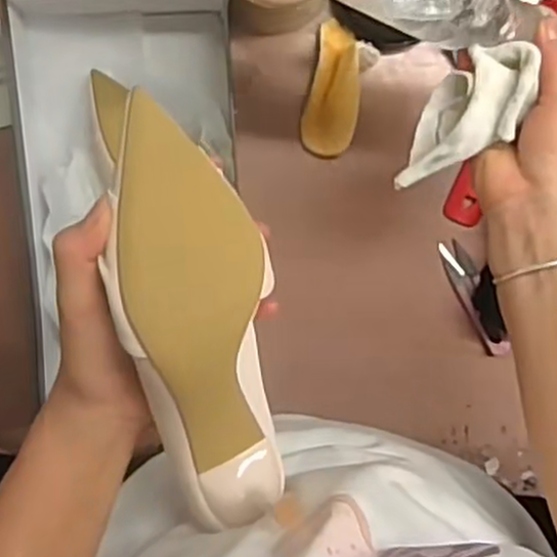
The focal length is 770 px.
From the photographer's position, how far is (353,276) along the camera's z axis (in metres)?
0.663

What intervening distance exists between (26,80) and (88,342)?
288 millimetres

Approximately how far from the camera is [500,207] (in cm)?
44.9

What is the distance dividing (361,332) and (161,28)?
298 millimetres

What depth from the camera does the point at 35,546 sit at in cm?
37.7

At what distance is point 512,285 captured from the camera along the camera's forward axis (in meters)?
0.446

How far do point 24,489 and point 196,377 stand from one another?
10.7 cm

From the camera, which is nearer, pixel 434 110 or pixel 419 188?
pixel 434 110

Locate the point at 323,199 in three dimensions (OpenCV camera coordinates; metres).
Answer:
(0.037, -0.066, 0.648)

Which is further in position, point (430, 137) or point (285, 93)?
point (285, 93)

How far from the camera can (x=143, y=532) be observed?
0.453 m

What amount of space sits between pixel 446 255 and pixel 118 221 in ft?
1.182

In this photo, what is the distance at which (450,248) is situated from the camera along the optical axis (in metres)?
0.642

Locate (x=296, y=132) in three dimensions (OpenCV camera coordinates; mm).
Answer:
(15, -119, 634)

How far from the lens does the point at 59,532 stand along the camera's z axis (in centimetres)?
38.4

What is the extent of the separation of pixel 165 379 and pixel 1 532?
117 millimetres

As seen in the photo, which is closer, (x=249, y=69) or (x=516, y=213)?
(x=516, y=213)

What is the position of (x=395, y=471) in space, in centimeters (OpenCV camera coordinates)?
(6.5, 10.7, 42.6)

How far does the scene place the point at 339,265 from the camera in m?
0.662

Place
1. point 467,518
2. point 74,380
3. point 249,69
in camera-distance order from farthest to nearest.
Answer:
point 249,69 → point 467,518 → point 74,380

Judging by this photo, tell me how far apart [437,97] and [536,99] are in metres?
0.056

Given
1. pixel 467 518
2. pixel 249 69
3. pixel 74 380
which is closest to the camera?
pixel 74 380

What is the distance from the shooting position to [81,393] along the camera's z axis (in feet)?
1.227
